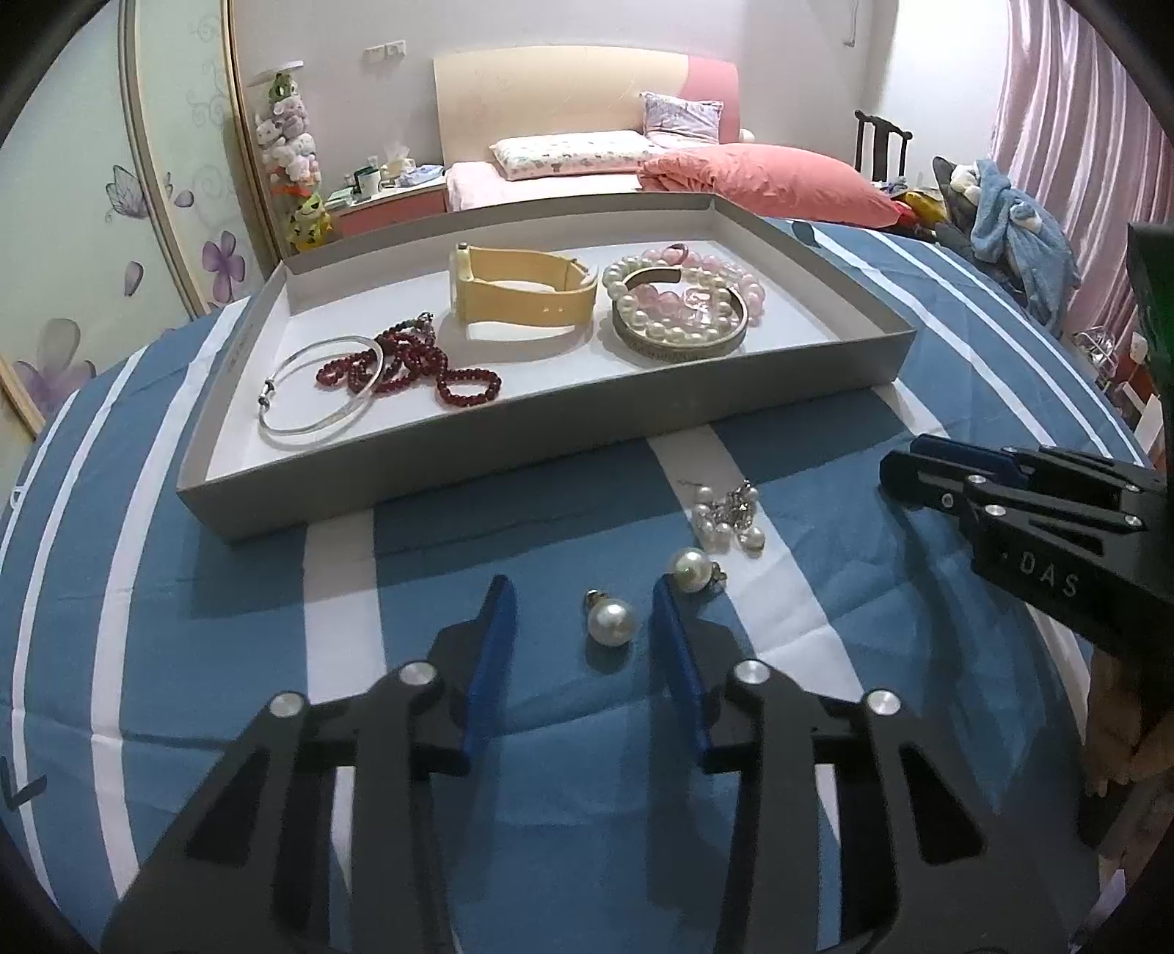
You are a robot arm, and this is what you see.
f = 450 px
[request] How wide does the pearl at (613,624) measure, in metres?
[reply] Looks like 0.014m.
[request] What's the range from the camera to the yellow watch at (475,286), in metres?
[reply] The depth is 0.190m.
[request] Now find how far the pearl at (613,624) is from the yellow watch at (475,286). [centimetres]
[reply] approx 15.8cm
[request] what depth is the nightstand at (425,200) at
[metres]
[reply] I'd say 1.462m.
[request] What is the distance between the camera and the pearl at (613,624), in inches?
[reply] The pearl at (613,624) sits about 4.6in away.
